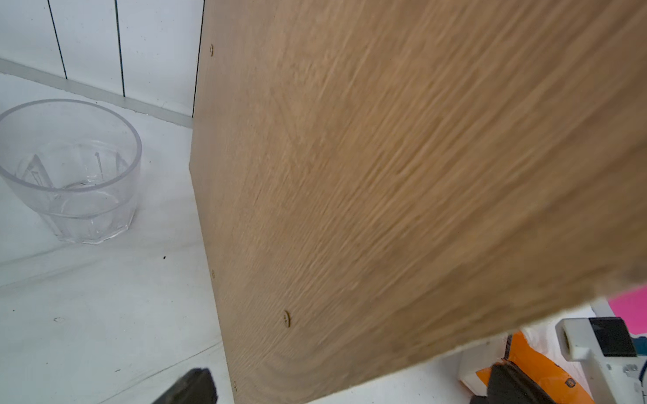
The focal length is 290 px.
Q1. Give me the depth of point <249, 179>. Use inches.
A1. about 6.9in

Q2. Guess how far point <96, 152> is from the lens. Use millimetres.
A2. about 265mm

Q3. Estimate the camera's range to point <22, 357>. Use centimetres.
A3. about 21.8cm

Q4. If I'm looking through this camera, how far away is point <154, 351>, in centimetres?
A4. about 24.8cm

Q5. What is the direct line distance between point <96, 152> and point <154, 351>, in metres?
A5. about 0.166m

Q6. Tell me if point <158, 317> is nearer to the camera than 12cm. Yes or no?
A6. no

